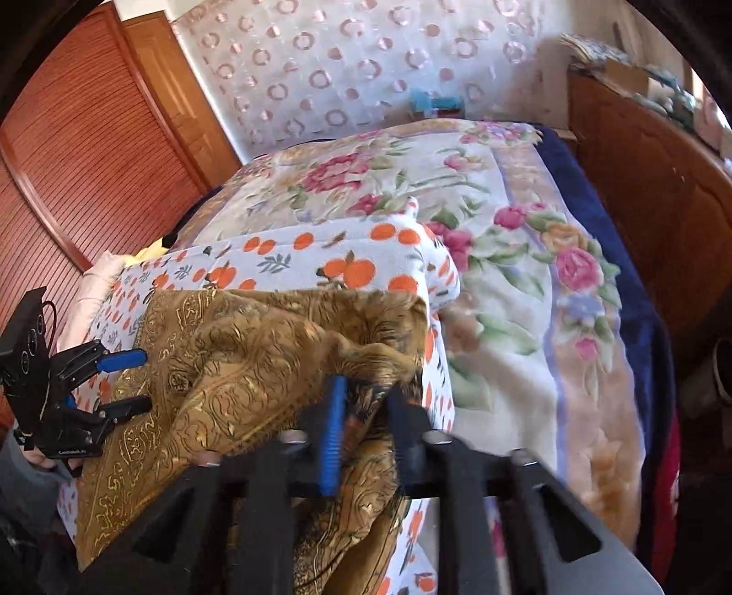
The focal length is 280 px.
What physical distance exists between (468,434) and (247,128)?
7.585 ft

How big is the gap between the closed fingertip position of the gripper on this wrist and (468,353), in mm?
339

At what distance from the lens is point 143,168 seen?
801 millimetres

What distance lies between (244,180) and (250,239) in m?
1.032

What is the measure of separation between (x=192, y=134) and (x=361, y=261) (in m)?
2.147

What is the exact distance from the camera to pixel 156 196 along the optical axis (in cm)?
89.9

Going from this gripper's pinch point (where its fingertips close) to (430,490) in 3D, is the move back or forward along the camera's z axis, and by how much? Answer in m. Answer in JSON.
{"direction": "back", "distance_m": 0.061}

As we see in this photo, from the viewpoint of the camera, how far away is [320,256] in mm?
241

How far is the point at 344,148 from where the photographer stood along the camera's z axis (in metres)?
1.063

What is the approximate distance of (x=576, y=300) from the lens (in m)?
0.406

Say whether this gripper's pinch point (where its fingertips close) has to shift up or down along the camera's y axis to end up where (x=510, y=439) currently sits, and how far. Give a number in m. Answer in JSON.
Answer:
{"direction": "down", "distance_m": 0.142}

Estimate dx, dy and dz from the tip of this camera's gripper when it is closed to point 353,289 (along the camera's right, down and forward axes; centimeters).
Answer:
(-1.3, -5.0, 8.3)

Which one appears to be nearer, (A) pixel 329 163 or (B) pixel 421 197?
(B) pixel 421 197

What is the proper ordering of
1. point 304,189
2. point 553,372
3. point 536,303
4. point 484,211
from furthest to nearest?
point 304,189 > point 484,211 > point 536,303 > point 553,372

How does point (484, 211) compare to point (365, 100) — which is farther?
point (365, 100)

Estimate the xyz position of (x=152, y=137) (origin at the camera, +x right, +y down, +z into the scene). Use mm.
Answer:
(-944, -738, 799)

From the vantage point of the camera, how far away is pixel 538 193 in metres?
0.608

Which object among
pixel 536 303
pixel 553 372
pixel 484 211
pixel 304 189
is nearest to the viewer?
pixel 553 372

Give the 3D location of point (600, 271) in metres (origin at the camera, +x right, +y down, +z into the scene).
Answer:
(0.450, -0.070, 0.417)

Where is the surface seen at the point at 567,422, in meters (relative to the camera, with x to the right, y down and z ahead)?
(0.270, 0.155, 0.296)

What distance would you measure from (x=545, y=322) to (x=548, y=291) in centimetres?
7.0

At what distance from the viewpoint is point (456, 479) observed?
0.204ft

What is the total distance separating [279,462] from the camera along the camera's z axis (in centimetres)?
6.9

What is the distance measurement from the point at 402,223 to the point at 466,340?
0.266 m

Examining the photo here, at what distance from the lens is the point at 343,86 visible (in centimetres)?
141.3

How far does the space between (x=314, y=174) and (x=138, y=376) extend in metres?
0.963

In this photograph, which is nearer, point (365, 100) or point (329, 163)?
point (329, 163)
